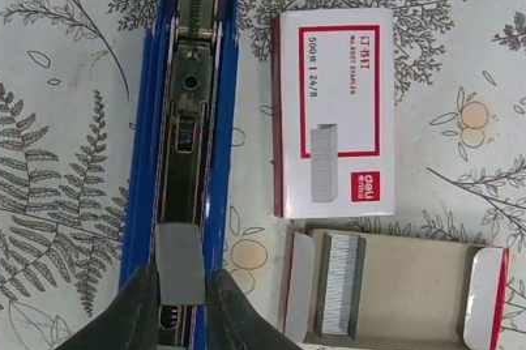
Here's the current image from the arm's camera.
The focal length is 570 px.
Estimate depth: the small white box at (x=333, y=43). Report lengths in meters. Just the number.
0.184
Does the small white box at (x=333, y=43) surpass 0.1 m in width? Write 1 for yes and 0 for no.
0
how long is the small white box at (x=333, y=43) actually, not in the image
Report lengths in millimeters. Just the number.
68
